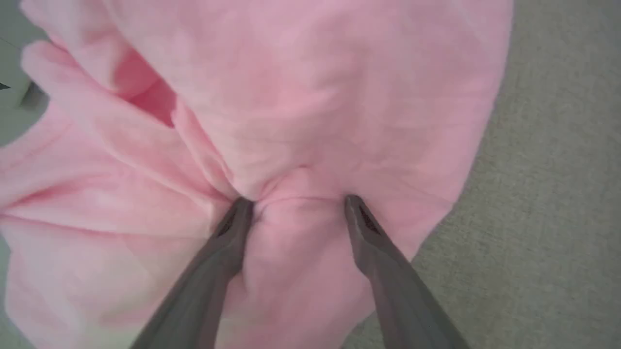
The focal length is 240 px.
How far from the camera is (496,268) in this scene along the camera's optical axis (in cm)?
11.5

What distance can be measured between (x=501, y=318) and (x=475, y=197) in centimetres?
5.9

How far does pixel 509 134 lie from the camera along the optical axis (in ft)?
0.43

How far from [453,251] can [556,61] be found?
0.479 ft

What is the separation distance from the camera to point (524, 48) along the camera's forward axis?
146 millimetres

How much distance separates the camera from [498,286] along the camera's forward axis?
11.3cm

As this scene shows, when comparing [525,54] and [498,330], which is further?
[525,54]

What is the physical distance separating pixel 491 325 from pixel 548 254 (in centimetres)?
4.8

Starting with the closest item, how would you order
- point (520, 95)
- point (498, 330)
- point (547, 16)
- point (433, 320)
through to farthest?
point (433, 320)
point (498, 330)
point (520, 95)
point (547, 16)

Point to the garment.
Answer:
[311, 97]

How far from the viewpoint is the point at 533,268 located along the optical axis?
0.377ft

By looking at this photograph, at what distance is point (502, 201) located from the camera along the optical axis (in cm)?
12.1

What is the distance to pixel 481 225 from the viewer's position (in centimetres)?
11.9

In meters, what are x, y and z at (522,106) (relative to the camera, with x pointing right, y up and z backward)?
(0.125, 0.037, -0.135)

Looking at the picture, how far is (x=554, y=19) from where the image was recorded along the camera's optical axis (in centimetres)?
15.8

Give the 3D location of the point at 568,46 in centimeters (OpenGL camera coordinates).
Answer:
(17.8, 8.4, -15.1)

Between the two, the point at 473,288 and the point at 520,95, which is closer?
the point at 473,288

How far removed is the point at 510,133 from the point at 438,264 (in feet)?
0.28
